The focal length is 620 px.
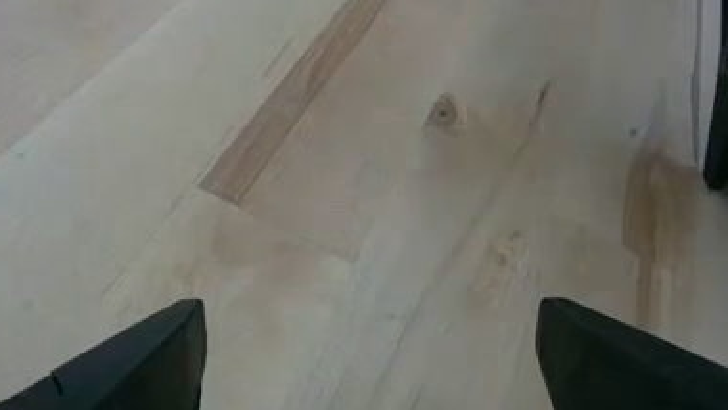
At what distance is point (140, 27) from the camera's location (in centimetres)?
18.7

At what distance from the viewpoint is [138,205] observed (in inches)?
5.82

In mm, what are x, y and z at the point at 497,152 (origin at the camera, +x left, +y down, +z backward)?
(-40, -16, -193)

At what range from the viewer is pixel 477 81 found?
0.700 ft

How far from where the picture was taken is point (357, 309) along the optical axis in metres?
0.146

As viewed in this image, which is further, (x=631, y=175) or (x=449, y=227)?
(x=631, y=175)

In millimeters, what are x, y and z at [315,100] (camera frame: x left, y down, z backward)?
(15, -31, -187)

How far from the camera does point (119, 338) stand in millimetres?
84

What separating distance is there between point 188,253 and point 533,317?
0.087 m

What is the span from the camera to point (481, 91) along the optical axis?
0.689 ft

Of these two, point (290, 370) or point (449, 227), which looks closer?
point (290, 370)

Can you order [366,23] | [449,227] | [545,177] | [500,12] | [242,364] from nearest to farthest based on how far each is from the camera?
[242,364] → [449,227] → [545,177] → [366,23] → [500,12]

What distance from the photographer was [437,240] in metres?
0.166

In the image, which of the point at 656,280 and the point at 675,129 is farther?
the point at 675,129

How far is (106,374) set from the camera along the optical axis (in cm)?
7.3

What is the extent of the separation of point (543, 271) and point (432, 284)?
0.109 ft

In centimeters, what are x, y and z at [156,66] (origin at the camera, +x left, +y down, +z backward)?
(6.1, -4.1, -17.8)

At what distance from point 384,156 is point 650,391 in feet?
0.365

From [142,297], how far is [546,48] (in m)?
0.173

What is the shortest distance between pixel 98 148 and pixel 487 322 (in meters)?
0.107

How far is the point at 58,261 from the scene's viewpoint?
0.133 m

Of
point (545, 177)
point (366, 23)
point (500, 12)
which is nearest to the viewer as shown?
point (545, 177)

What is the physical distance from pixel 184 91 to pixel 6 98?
47 millimetres
